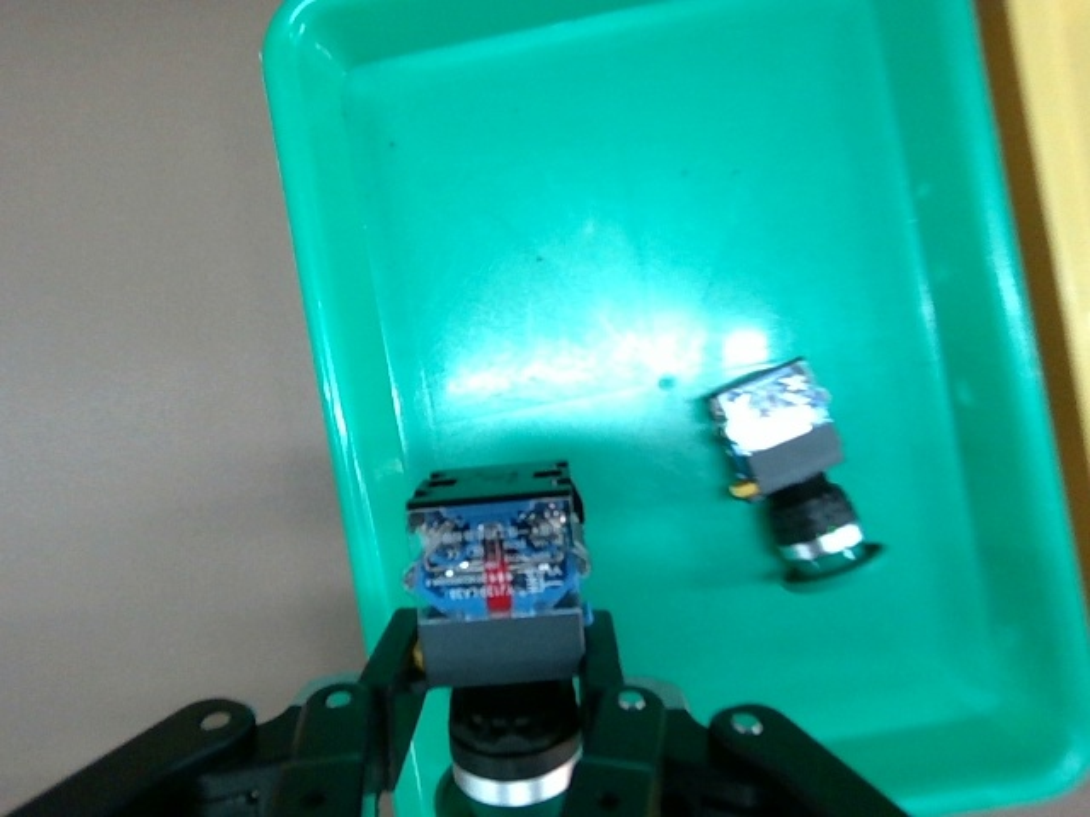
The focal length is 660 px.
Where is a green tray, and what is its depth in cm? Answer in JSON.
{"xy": [573, 211], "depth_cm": 26.0}
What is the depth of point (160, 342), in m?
0.267
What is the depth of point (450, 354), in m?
0.261
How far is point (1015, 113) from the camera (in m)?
0.232
